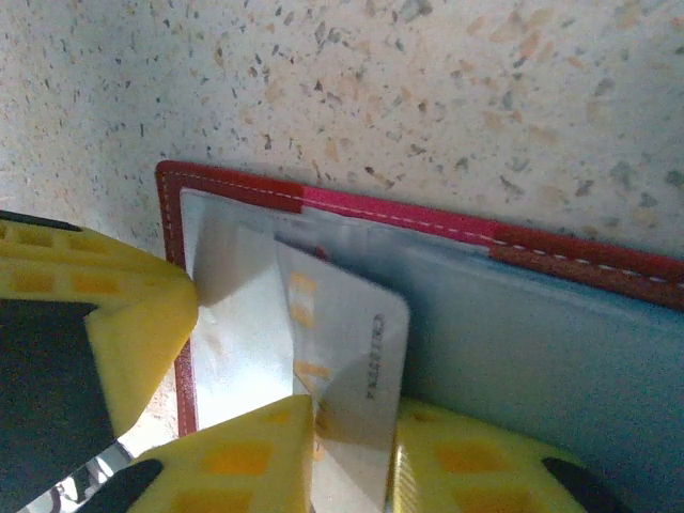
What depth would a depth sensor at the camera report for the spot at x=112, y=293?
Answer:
9.7 centimeters.
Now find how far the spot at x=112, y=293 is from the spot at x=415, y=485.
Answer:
7.8 centimeters.
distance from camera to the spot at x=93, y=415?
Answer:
9.1 centimeters.
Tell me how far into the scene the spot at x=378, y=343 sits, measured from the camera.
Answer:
7.6 centimeters.
